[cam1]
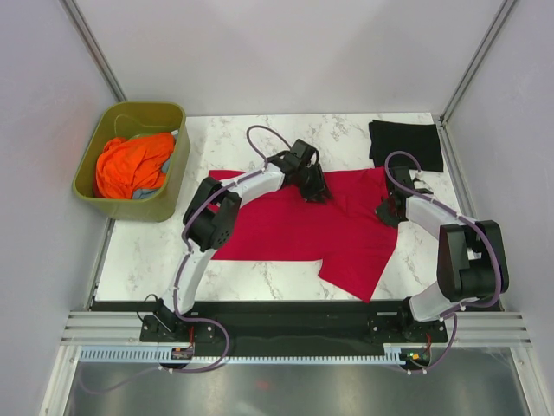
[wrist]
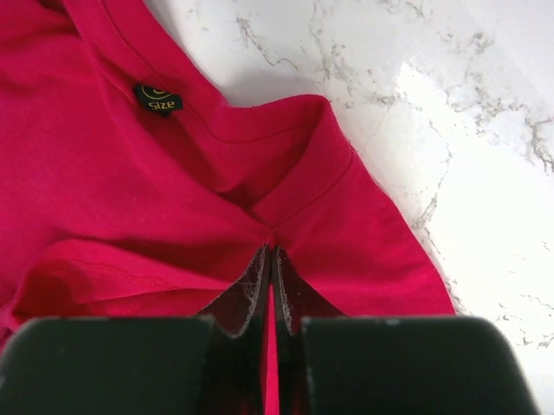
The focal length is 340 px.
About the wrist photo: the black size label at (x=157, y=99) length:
1.9 cm
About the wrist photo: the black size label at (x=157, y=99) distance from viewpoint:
13.2 cm
